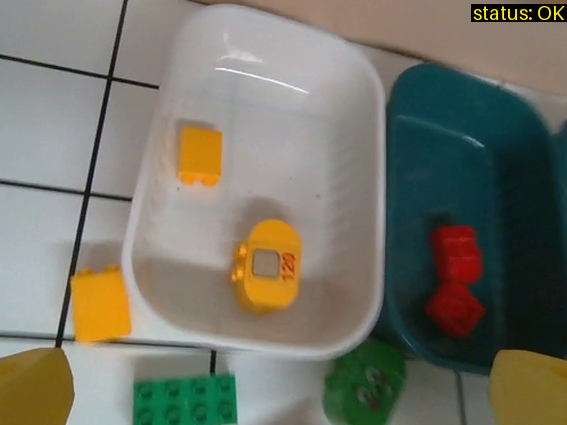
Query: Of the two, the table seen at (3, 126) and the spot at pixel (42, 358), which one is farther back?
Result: The table seen at (3, 126) is deeper.
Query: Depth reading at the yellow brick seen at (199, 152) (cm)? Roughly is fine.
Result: It's about 33 centimetres away.
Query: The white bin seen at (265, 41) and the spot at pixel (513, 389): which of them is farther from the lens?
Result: My answer is the white bin seen at (265, 41).
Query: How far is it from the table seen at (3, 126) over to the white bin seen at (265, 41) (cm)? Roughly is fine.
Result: About 20 centimetres, straight-line.
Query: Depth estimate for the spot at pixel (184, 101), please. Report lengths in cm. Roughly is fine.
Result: It's 36 centimetres away.
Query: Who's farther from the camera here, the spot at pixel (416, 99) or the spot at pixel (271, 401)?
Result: The spot at pixel (416, 99) is the farther one.
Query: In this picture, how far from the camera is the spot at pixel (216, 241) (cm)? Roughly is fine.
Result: 33 centimetres from the camera.
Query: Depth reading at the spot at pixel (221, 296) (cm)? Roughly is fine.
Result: That's 32 centimetres.
